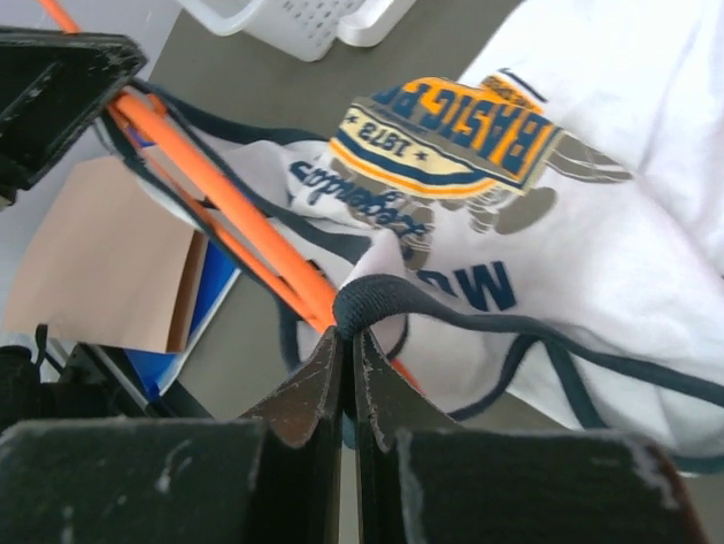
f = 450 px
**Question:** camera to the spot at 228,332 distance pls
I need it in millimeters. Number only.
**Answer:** 413

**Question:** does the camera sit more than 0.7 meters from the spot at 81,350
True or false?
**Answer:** false

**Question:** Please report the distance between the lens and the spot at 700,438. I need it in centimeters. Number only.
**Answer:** 21.8

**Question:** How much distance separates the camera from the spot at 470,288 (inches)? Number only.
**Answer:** 9.7

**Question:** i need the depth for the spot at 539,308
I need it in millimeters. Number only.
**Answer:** 240

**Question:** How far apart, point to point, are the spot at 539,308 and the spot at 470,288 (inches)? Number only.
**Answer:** 1.5

